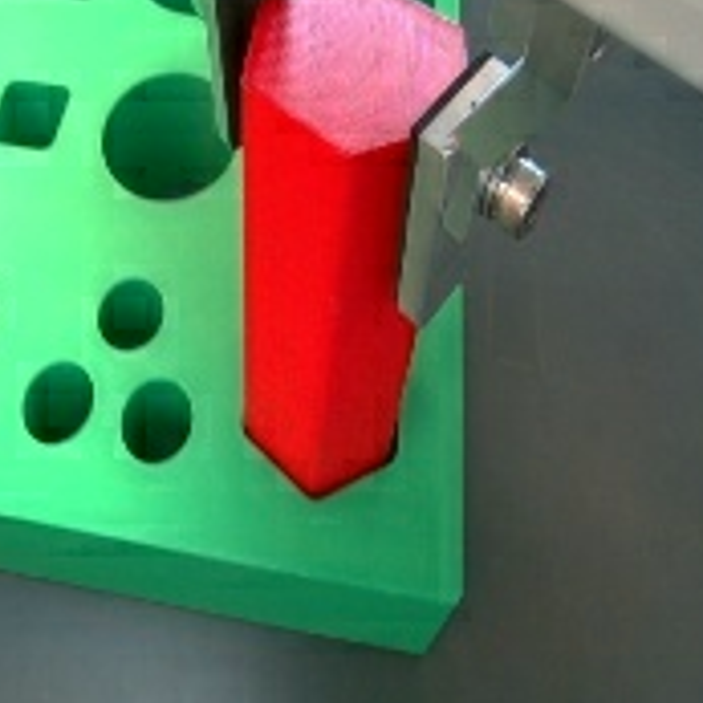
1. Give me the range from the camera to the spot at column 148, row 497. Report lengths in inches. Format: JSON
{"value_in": 7.1}
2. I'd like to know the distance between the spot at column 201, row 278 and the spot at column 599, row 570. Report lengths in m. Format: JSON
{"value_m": 0.164}
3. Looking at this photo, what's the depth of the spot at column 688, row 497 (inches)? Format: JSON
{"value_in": 10.1}
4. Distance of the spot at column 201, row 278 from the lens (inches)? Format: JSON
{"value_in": 8.4}
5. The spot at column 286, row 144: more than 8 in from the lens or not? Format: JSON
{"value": false}
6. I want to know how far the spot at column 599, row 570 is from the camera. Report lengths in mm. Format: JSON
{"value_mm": 240}
